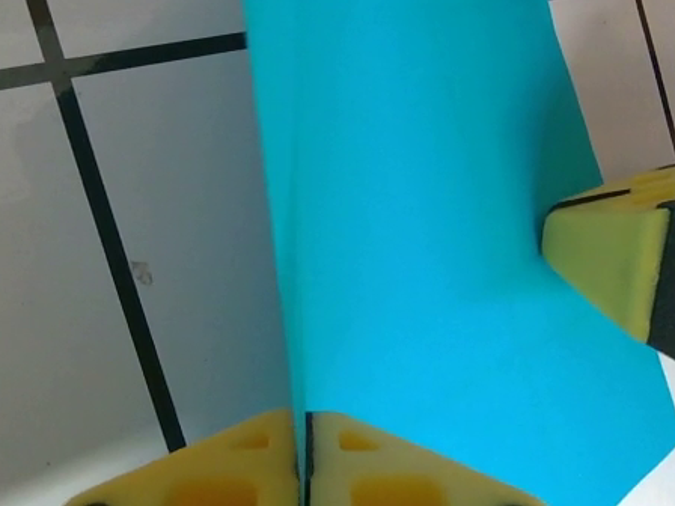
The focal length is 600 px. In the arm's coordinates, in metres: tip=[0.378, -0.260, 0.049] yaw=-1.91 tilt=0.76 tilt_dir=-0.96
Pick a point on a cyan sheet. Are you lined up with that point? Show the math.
Cyan sheet: pixel (422, 125)
Going straight down, the gripper lands at: (216, 403)
Gap right in the picture: about 0.054 m
Gap up in the picture: about 0.068 m
Picture right, in the arm's axes = (cos(yaw), sin(yaw)) = (cos(-1.91), sin(-1.91)) = (-0.333, -0.943)
Picture up, in the arm's axes = (-sin(yaw), cos(yaw)) = (0.943, -0.333)
Move = gap right * picture right + gap up * picture up = 0.054 * (-0.333, -0.943) + 0.068 * (0.943, -0.333) = (0.046, -0.074) m
Goal = tip + move = (0.378, -0.260) + (0.046, -0.074) = (0.424, -0.334) m
Length of the move = sqrt(0.046^2 + (-0.074)^2) = 0.087 m
Lined up (within 0.02 m)? 0.087 >= 0.02, so no
